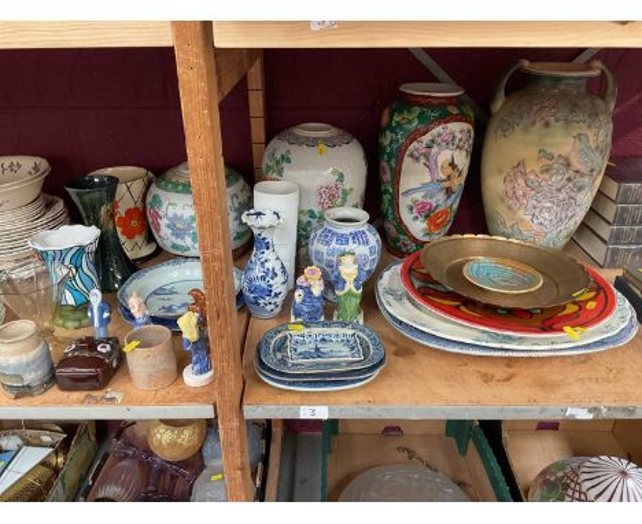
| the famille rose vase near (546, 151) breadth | 0.26 metres. |
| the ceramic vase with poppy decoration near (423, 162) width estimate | 0.19 metres. |
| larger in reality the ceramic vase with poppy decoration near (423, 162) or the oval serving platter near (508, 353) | The oval serving platter. |
